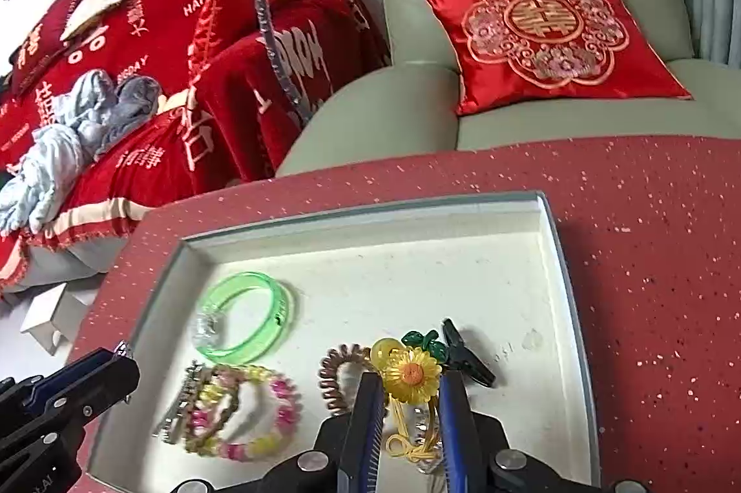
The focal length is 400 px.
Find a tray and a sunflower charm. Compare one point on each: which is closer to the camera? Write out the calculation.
Tray: at (366, 274), depth ≈ 27.5 cm
Sunflower charm: at (409, 376), depth ≈ 12.6 cm
Comparison: 12.6 < 27.5
Closer to the camera: sunflower charm
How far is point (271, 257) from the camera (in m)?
0.309
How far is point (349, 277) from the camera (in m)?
0.277
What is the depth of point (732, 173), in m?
0.266
